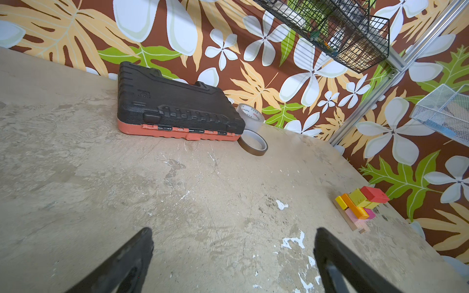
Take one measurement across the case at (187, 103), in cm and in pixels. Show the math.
Real size ≈ 25.7 cm
Edge pixels: (117, 96), (234, 108)
Size in the image = √((234 - 117)² + (108 - 96)²) = 118 px
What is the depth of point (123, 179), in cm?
23.4
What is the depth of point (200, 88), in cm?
43.7
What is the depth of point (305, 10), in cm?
45.6
